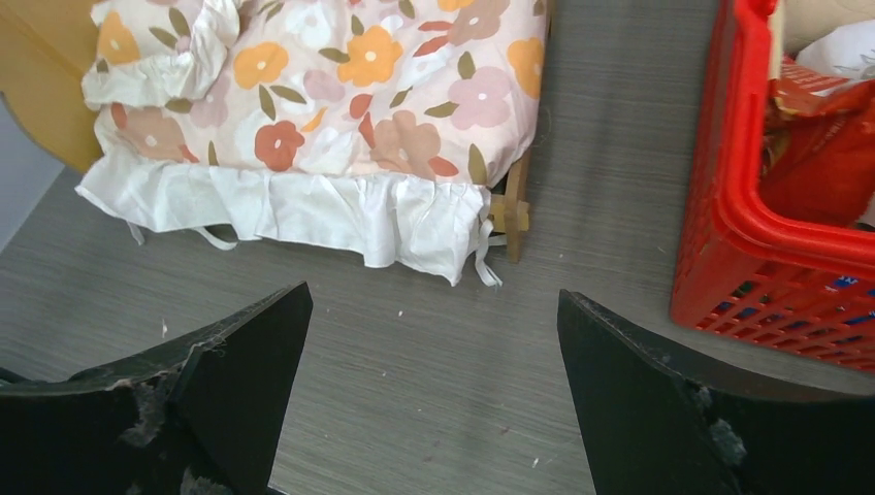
Distance from the jaw tips to the smaller frilled floral pillow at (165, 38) along the approach axis? I need it in centimetres. Tell me briefly.
Estimated 35 centimeters.
Looking at this frame, how far are the fingertips from the red plastic basket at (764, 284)? I need it in centimetres. Tell me briefly.
About 22 centimeters from the red plastic basket.
Right or left: which way to slide the gripper toward the smaller frilled floral pillow? Tell me briefly.
The smaller frilled floral pillow? left.
